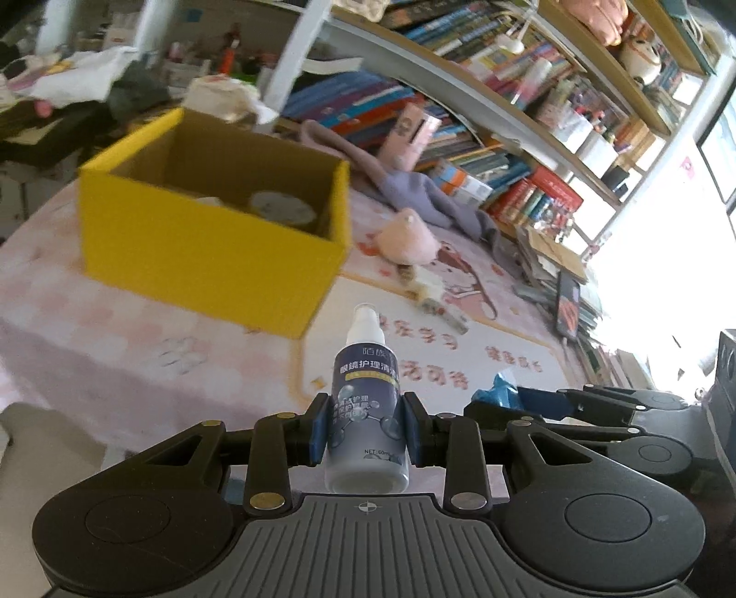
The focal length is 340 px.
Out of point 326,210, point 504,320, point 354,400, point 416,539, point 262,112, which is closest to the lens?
point 416,539

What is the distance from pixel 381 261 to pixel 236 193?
23.6 cm

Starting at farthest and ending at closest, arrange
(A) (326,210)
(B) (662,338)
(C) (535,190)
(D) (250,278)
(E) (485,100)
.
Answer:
1. (B) (662,338)
2. (C) (535,190)
3. (E) (485,100)
4. (A) (326,210)
5. (D) (250,278)

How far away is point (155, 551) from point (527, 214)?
3.539 feet

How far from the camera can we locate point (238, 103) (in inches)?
17.62

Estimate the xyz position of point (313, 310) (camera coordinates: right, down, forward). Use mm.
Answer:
(-51, -7, 307)

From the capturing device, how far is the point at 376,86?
0.647 meters

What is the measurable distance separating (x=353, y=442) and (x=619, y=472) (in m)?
0.088

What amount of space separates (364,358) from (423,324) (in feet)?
1.032

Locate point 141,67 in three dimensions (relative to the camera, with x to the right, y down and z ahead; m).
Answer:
(-0.472, -0.519, 0.445)

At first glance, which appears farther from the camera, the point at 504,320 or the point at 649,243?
the point at 649,243

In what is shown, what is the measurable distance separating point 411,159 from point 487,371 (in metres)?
0.499

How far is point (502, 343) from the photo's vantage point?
0.524 m

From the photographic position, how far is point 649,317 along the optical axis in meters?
1.357

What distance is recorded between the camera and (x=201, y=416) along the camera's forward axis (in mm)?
238

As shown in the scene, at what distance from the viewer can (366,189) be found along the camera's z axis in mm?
659

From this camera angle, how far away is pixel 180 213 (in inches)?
8.74

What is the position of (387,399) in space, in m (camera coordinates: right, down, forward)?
(0.007, 0.032, 0.134)

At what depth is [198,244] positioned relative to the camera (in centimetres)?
24.4

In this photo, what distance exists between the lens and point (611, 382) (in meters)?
0.571

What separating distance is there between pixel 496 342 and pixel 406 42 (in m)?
0.620

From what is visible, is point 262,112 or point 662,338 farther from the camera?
point 662,338
